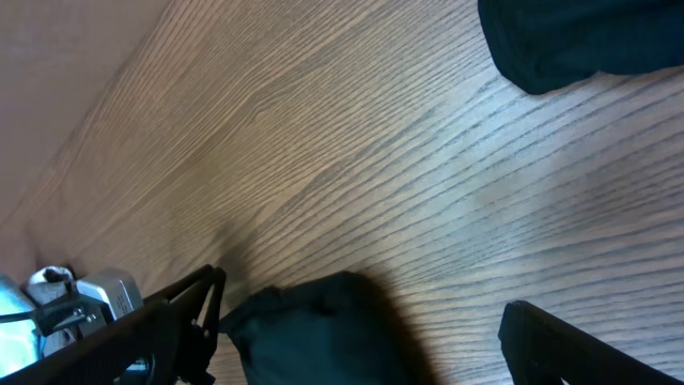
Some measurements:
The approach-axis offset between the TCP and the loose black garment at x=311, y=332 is 14.3 cm.
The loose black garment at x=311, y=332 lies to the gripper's left.
